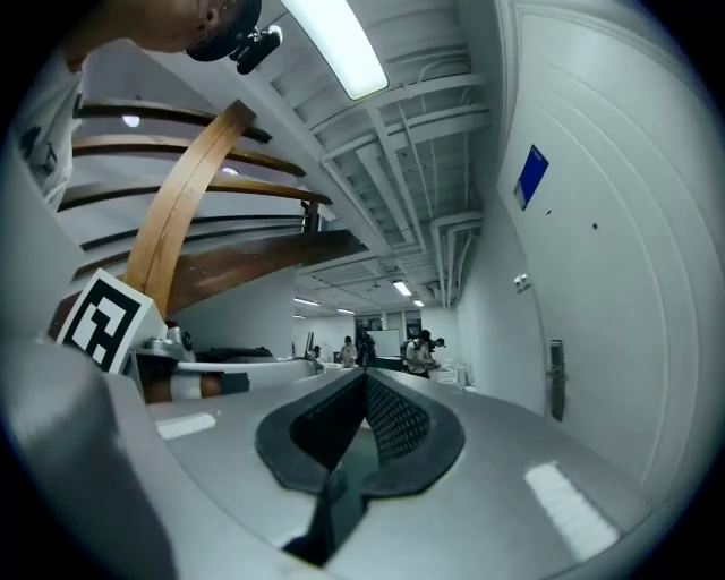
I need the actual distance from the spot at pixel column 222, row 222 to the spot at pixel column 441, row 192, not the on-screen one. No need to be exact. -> 2.4 m
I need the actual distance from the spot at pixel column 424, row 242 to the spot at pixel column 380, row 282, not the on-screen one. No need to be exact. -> 1.7 m
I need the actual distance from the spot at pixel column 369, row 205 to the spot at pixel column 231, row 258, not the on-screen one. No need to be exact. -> 1.4 m
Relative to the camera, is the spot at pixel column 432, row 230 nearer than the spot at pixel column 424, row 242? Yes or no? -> yes
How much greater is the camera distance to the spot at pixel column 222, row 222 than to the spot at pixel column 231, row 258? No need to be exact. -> 0.9 m
